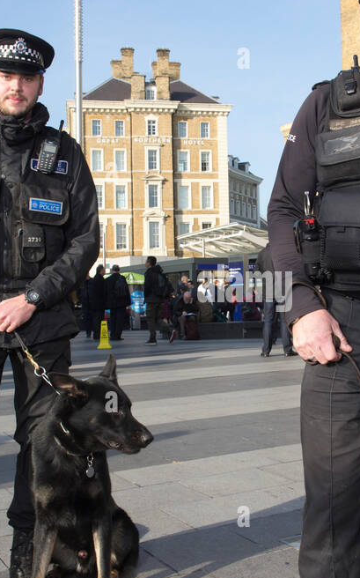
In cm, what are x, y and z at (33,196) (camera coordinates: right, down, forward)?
(-62, -39, 337)

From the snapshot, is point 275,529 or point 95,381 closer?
point 95,381

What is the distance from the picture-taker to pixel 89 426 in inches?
127

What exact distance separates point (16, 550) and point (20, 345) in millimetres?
933

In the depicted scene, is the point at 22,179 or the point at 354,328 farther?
the point at 22,179

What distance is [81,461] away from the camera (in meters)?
3.19

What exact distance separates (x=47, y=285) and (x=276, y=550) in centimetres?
181

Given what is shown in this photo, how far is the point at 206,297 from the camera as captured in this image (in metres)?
23.4

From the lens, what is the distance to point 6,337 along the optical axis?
3250 mm

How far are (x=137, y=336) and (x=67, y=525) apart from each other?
21.0 m

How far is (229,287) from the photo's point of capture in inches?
1036

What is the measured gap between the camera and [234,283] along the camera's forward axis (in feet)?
86.9

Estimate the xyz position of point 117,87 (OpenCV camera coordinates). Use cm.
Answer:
(-564, -1842, 7219)

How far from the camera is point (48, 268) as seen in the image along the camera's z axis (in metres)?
3.35

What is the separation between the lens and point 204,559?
3.77 metres

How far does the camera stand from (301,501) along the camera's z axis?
473 cm

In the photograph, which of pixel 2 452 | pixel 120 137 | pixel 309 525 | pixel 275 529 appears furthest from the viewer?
pixel 120 137

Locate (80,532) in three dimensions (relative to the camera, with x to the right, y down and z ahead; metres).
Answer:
(-0.42, 1.03, 3.22)

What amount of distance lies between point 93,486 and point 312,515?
1127 mm

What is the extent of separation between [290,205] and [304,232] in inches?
6.7

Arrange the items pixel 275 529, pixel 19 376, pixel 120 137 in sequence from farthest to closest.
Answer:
1. pixel 120 137
2. pixel 275 529
3. pixel 19 376

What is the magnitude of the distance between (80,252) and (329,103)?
4.45 ft

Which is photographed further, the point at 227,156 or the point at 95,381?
the point at 227,156
